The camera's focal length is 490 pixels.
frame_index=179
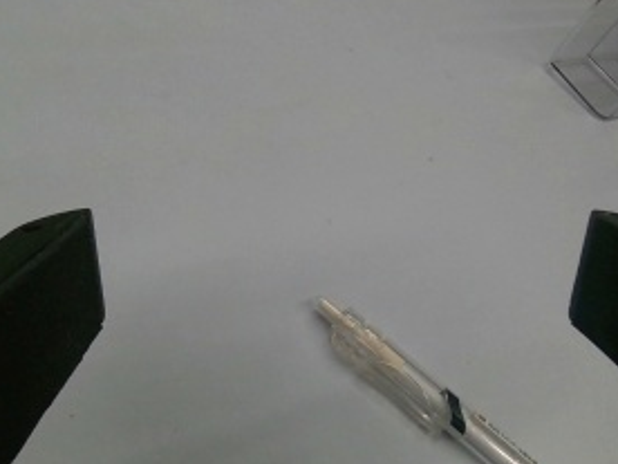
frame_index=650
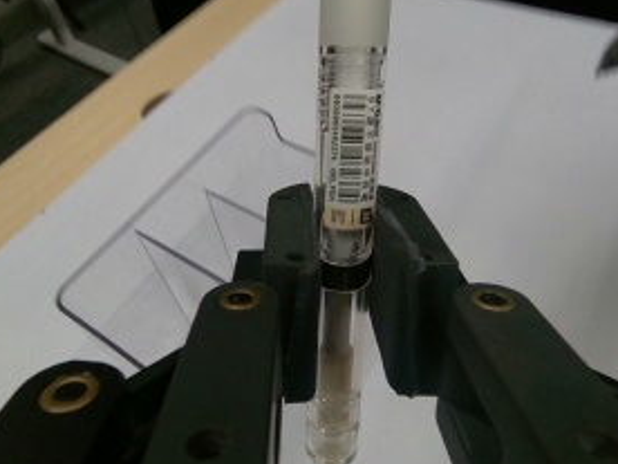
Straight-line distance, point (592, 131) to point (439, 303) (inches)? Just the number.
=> 13.5
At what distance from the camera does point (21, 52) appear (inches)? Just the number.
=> 63.8
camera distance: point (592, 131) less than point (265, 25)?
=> Yes.
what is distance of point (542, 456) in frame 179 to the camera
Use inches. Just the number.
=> 6.8
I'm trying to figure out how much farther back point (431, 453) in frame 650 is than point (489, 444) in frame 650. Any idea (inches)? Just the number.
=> 6.7
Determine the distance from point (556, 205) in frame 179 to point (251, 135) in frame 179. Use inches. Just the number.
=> 6.4
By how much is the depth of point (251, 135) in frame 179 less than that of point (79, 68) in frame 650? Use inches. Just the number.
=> 51.4
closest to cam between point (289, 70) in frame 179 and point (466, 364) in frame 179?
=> point (466, 364) in frame 179
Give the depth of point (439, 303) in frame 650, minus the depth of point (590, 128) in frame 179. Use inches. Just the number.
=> -8.8
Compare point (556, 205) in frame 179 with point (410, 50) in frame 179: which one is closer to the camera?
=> point (556, 205) in frame 179
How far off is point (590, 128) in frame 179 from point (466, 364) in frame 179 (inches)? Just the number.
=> 8.0
